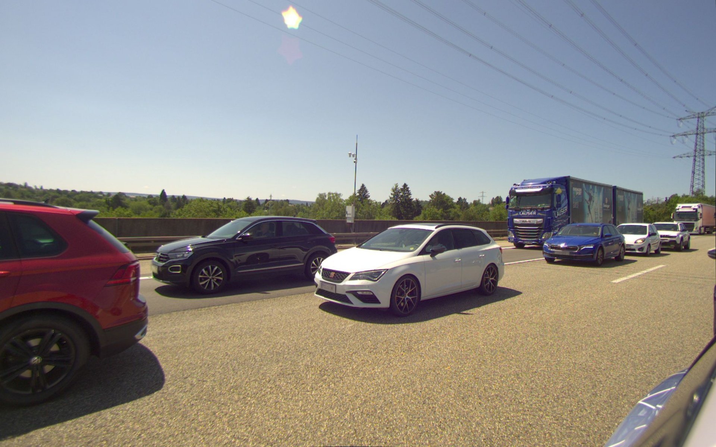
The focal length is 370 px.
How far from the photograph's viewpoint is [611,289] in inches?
319

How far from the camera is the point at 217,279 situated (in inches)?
293

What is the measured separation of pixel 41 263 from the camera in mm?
3024

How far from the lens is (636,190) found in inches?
1128

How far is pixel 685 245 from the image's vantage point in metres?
19.6

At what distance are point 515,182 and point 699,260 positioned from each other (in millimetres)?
8424

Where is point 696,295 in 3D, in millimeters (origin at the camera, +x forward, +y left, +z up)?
(7498, -6960, -1483)

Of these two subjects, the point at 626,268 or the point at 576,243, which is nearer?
the point at 626,268

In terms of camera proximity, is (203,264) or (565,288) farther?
(565,288)

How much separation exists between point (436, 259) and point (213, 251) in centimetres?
432

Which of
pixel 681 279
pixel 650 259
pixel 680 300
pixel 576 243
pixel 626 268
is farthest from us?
pixel 650 259

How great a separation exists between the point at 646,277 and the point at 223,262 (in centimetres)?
1058

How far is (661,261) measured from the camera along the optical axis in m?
14.0

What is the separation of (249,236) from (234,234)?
36cm

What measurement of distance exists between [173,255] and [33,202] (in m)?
3.98

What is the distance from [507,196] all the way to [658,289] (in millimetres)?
13048

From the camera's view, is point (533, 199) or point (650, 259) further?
point (533, 199)

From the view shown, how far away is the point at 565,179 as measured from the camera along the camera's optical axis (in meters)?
20.1

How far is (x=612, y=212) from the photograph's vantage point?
977 inches

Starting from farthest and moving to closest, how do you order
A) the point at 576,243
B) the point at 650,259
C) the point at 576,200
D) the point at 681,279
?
the point at 576,200
the point at 650,259
the point at 576,243
the point at 681,279

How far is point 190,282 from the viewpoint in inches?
288

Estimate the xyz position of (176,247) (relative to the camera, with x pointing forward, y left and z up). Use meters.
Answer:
(7.28, 3.47, -0.54)

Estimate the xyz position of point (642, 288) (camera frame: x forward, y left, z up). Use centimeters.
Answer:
(821, -641, -148)
